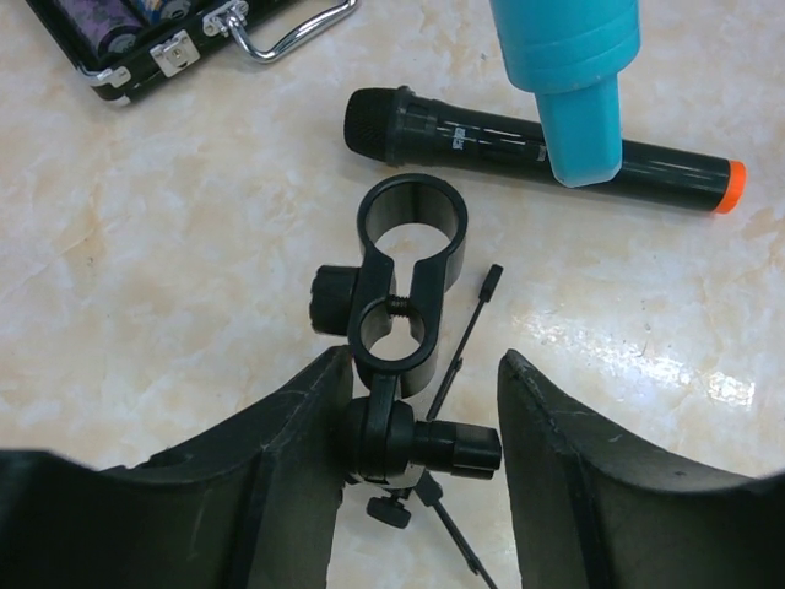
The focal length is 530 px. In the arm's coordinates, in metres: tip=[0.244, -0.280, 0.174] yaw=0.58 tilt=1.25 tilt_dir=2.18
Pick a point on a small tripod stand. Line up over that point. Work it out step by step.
Small tripod stand: at (389, 436)
Spot straight below the gripper: (420, 363)
Error right in the image ≈ -0.005 m
Error up in the image ≈ -0.023 m
Image right, in the arm's axes = (cos(yaw), sin(yaw)) = (cos(0.58), sin(0.58)) = (0.836, 0.548)
Image up, in the arm's axes = (-sin(yaw), cos(yaw)) = (-0.548, 0.836)
Move = error right × image right + error up × image up = -0.005 × (0.836, 0.548) + (-0.023) × (-0.548, 0.836) = (0.008, -0.022) m
Goal = tip + move = (0.244, -0.280) + (0.008, -0.022) = (0.252, -0.302) m
Length of the move = √(0.008² + (-0.022)²) = 0.023 m
Lined up already (within 0.02 m)? 0.023 ≥ 0.02, so no
